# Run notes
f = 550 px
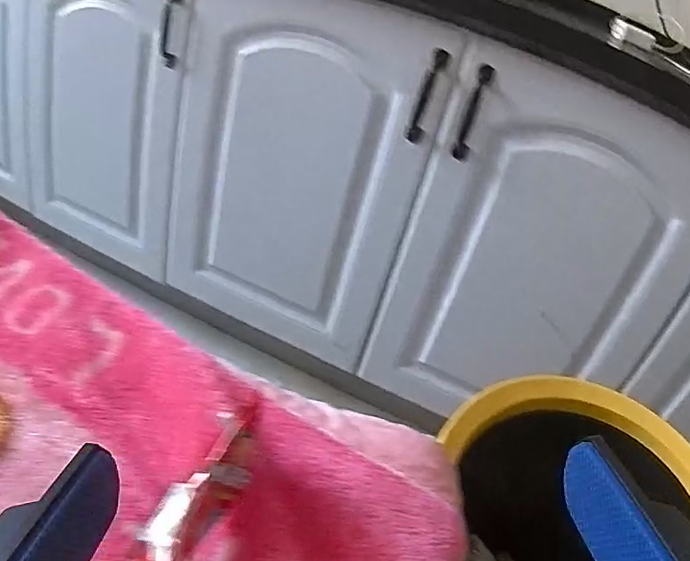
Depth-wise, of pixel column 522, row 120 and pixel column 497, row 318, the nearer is pixel column 522, row 120.
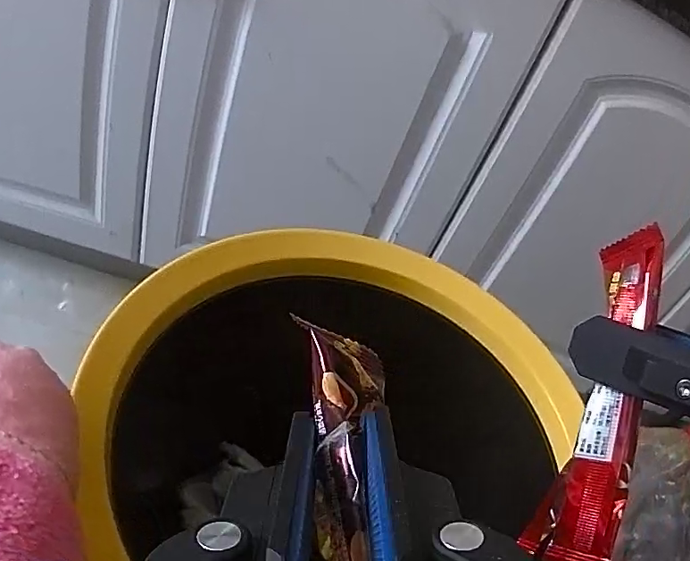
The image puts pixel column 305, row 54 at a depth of 56 centimetres.
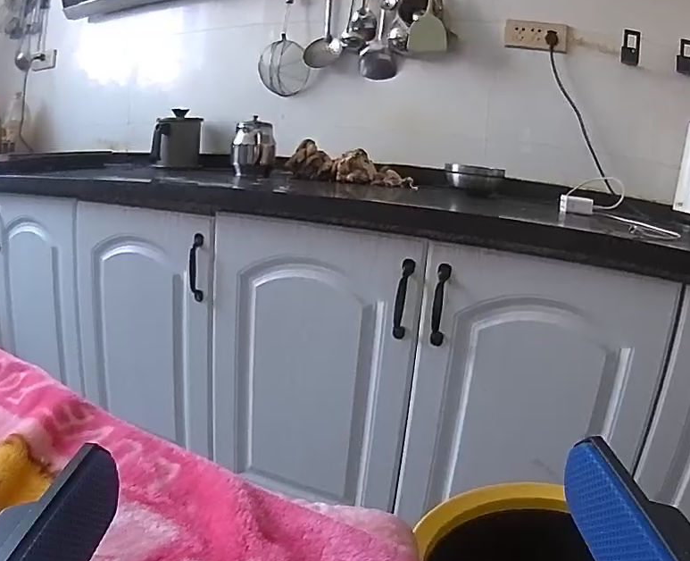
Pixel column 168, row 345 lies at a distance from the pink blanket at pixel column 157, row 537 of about 79 centimetres.
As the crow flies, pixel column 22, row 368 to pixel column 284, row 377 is 52 centimetres.
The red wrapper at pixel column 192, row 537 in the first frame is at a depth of 18 centimetres.
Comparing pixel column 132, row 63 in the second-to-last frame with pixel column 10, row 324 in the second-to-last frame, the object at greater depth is pixel column 10, row 324 in the second-to-last frame.
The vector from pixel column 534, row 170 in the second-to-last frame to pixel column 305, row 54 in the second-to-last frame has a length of 30 centimetres.
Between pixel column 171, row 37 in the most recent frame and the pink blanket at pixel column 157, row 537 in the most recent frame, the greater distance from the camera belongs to pixel column 171, row 37 in the most recent frame.
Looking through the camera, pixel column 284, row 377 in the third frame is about 98 centimetres away.
